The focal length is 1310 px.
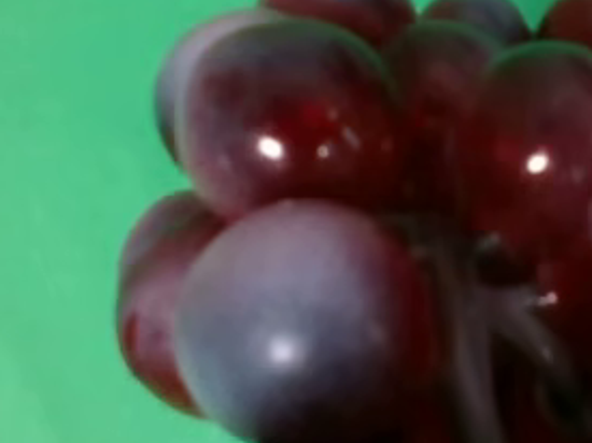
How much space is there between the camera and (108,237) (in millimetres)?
402

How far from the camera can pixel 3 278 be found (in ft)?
1.317

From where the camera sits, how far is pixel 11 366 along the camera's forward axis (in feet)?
1.311

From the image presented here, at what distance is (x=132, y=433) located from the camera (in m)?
0.397

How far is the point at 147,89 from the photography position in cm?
40.5

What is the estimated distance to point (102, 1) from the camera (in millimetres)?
406

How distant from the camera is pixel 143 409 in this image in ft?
1.305

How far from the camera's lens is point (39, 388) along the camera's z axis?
0.399 metres
